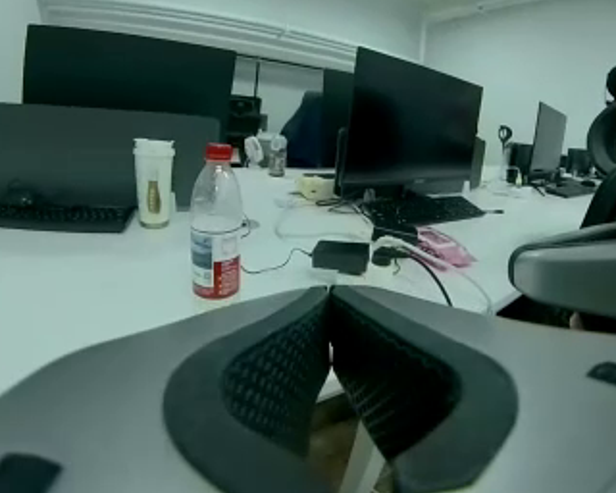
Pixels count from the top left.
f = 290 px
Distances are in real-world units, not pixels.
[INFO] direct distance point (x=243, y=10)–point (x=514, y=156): 10 feet
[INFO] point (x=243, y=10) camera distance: 8 feet
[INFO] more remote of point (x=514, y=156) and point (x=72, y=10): point (x=72, y=10)
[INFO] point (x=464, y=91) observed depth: 3 feet
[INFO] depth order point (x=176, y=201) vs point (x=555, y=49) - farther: point (x=555, y=49)
